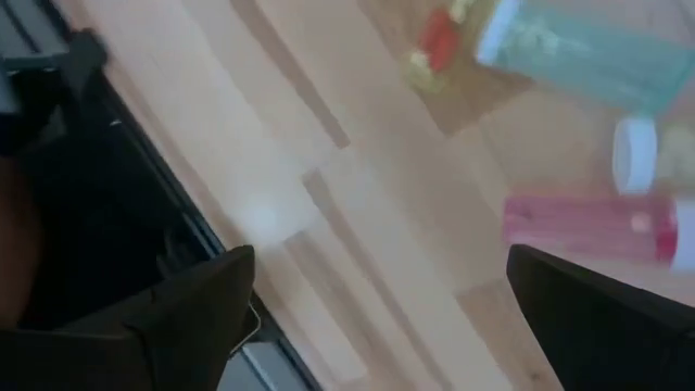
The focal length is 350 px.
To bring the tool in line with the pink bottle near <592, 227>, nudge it right.
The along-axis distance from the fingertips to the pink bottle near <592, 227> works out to 0.04 meters.
